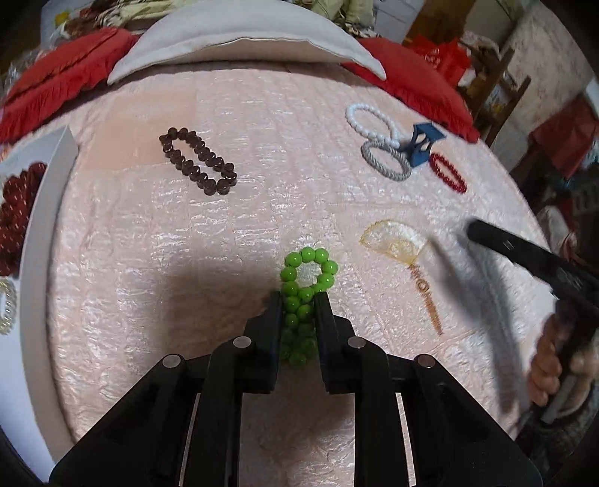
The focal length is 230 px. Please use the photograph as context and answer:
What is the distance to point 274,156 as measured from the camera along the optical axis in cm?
18.1

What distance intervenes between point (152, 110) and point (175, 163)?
100mm

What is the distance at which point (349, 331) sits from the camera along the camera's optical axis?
87mm

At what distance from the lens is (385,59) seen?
0.345m

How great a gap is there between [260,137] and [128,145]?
0.401 ft

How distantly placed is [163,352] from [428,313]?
0.589ft

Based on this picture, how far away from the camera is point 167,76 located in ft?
0.701

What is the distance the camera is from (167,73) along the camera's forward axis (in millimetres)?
217

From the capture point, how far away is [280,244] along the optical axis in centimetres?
14.5

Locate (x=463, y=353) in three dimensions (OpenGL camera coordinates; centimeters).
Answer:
(14.2, -9.2, -14.2)

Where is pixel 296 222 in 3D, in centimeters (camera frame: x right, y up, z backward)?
(0.0, 1.6, -15.6)

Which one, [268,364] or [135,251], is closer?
[268,364]

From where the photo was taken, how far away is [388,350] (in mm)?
130

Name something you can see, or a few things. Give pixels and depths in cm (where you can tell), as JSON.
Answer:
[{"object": "pink bedspread", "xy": [187, 244], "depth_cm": 12.8}, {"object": "green bead bracelet", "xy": [307, 279]}, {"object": "blue clip", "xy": [423, 142], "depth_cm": 21.4}]

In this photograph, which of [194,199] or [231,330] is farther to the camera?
[194,199]

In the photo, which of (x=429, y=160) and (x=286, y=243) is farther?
(x=429, y=160)

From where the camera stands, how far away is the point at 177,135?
0.535 feet

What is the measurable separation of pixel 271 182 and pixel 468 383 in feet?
0.780
